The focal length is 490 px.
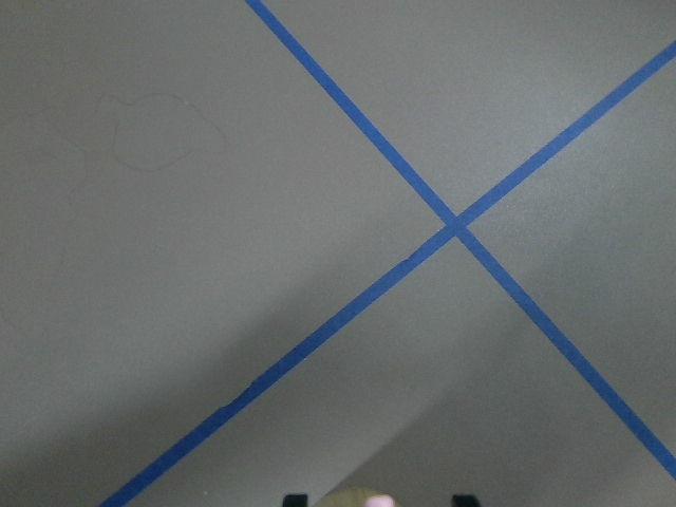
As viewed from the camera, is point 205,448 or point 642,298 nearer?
point 205,448

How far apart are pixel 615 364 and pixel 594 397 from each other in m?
0.027

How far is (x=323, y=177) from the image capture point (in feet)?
1.187

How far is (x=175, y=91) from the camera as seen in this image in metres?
0.376

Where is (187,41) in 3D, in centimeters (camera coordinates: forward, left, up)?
(38.7, 12.0, 16.7)

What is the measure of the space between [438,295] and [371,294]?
0.047 m

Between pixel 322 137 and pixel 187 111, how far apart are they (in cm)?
10.5

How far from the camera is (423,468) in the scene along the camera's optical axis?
0.316 m

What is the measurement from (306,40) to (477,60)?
13.6cm

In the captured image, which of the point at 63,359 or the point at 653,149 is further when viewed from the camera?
the point at 653,149

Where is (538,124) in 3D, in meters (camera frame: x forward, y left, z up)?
(0.374, -0.152, 0.098)

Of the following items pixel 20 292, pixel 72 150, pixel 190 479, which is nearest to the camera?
pixel 190 479

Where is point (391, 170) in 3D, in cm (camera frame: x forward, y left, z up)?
(36.4, -3.9, 6.1)

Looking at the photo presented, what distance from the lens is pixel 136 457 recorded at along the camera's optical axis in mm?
314

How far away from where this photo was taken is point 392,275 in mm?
345

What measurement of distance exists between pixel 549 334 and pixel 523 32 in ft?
0.789

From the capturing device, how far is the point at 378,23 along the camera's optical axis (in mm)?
392

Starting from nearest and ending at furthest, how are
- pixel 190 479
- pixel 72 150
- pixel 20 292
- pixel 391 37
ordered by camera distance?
pixel 190 479
pixel 20 292
pixel 72 150
pixel 391 37

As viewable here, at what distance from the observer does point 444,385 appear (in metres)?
0.329

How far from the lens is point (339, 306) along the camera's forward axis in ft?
1.114

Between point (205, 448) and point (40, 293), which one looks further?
point (40, 293)

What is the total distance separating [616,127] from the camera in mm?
374
